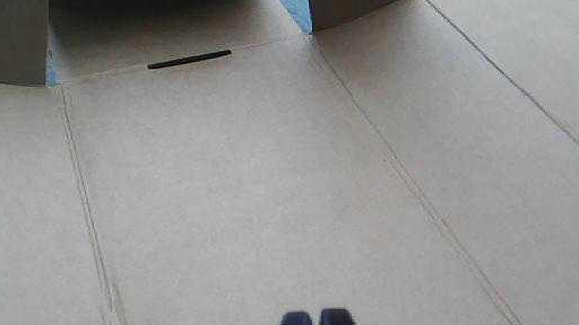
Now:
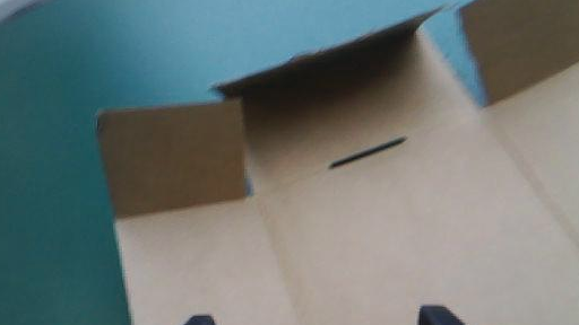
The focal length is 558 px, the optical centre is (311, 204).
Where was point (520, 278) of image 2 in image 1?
[331, 158]
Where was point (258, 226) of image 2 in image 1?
[56, 109]
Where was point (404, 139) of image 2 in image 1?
[228, 52]
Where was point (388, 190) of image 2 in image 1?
[208, 87]
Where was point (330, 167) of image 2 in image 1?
[148, 68]
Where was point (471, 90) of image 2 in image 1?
[297, 21]
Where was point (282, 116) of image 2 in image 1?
[102, 24]
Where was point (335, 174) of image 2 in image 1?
[152, 74]
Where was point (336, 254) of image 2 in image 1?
[143, 136]
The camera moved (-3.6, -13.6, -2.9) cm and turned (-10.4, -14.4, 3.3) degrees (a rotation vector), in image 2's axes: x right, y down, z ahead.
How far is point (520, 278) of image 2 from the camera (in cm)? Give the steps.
In image 1: (331, 158)
Lens distortion: small
Corrected for the turn = (331, 158) rotated by (10.4, 14.4, -3.3) degrees = (473, 43)
Disparity in y = 43 − 278 = -235 px
Pixels from centre = 43 − 204 = -161 px
Depth = (focal length × move down − pixels from centre × move ahead) ÷ disparity = (558 × (-13.6) − (-161) × (-2.9)) ÷ (-235) = (-7588.8 − 466.9) ÷ (-235) = -8055.7 ÷ (-235) = 34.3 cm
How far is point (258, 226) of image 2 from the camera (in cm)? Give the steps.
In image 1: (56, 109)
Lens distortion: small
Corrected for the turn = (56, 109) rotated by (10.4, 14.4, -3.3) degrees = (196, 23)
Disparity in y = 23 − 226 = -203 px
Pixels from centre = 23 − 204 = -181 px
Depth = (focal length × move down − pixels from centre × move ahead) ÷ disparity = (558 × (-13.6) − (-181) × (-2.9)) ÷ (-203) = (-7588.8 − 524.9) ÷ (-203) = -8113.7 ÷ (-203) = 40.0 cm
